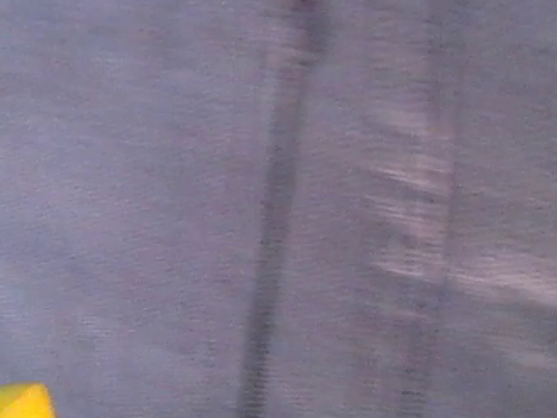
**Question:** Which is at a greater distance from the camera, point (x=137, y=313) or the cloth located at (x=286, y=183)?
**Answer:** point (x=137, y=313)

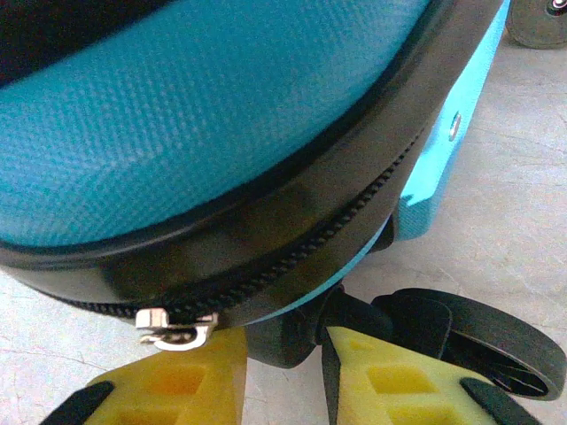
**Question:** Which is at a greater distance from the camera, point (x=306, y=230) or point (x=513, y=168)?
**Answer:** point (x=513, y=168)

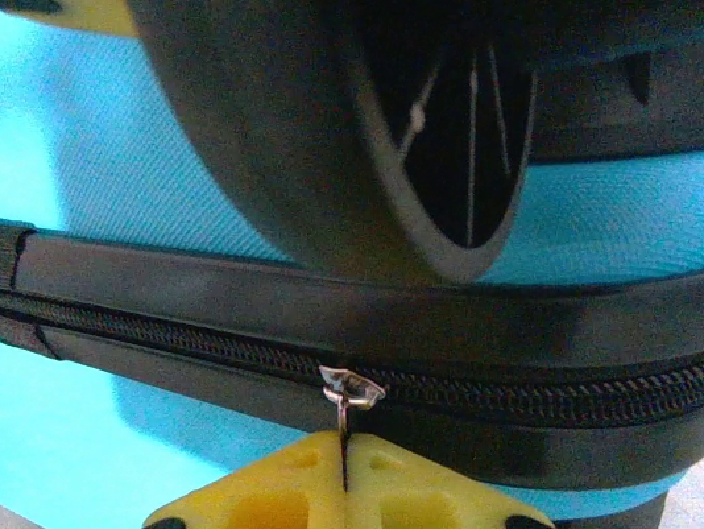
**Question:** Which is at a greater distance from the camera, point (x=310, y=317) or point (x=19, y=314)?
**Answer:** point (x=19, y=314)

